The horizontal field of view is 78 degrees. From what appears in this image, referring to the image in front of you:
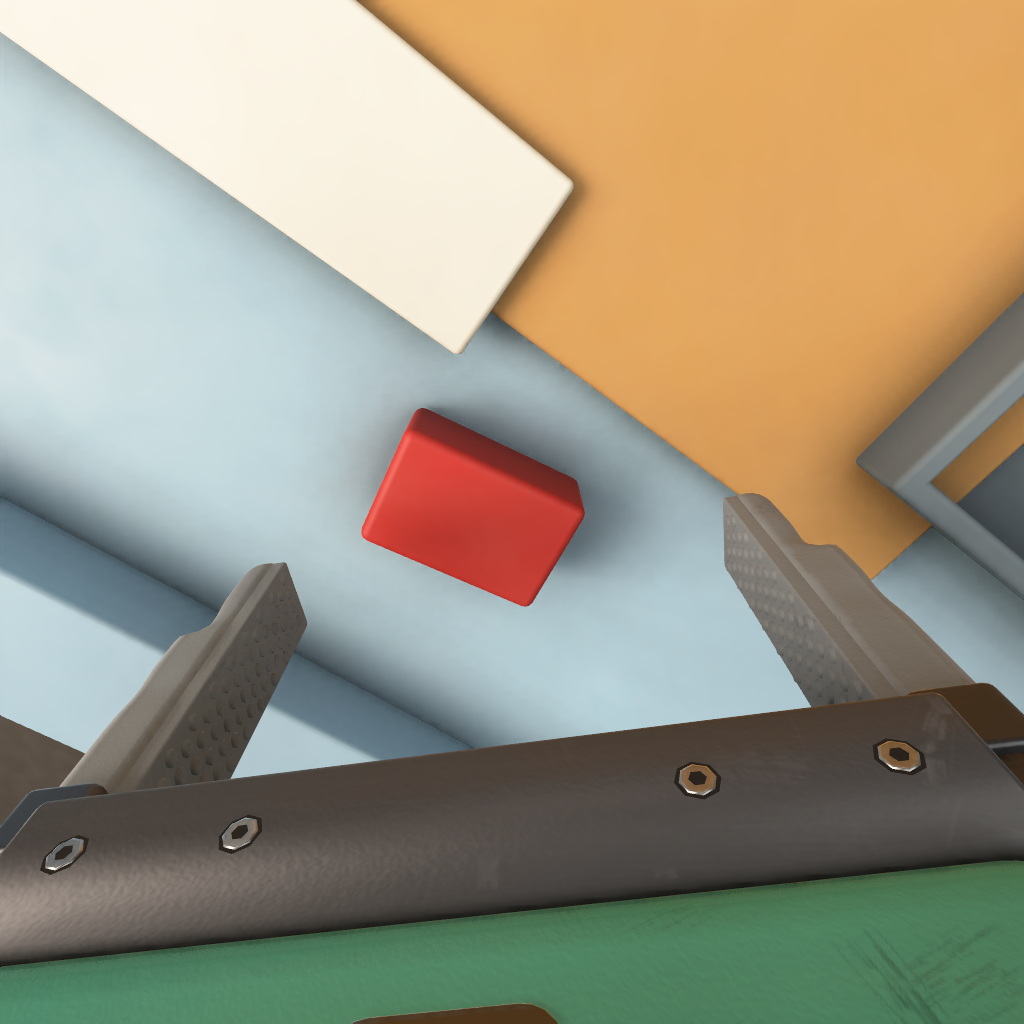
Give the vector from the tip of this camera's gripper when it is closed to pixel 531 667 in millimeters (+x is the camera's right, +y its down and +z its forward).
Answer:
(9, 48, 87)

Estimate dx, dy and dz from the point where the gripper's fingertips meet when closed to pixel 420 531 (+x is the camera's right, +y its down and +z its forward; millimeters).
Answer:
(-26, -7, 30)

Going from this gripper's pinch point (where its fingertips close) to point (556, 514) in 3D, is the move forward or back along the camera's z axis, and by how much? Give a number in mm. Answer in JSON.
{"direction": "forward", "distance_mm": 28}

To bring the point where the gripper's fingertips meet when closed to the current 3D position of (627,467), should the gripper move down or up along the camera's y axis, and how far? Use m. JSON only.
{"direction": "up", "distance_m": 0.028}

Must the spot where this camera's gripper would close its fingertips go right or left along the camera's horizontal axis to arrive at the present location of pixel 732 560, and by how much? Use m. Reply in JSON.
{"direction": "right", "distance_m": 0.056}

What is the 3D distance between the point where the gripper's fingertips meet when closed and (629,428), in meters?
0.073

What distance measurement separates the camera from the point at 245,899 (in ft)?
0.207

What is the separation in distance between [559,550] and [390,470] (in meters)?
0.057

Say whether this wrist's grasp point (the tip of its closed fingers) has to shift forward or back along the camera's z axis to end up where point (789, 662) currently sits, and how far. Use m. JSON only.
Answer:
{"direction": "back", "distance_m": 0.039}

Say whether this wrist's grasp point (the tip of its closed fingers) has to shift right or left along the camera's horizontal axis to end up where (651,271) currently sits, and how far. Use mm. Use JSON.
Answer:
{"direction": "right", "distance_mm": 41}

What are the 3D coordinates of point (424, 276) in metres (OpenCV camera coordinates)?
(-0.024, -0.064, 0.173)

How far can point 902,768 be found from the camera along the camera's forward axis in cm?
6.4

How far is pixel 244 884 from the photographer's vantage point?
0.212ft

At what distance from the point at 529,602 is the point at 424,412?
0.228ft

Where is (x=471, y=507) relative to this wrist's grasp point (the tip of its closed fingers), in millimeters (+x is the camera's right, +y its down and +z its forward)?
(-11, -15, 27)

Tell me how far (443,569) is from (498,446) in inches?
1.70

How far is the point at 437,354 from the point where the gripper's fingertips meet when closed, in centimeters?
7.5

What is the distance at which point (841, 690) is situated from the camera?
0.100 meters

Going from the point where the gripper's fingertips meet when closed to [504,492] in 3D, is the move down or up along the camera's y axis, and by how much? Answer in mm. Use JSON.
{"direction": "up", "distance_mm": 19}

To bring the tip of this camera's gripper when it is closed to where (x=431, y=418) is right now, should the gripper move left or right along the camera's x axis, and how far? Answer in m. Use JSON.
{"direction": "left", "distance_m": 0.024}
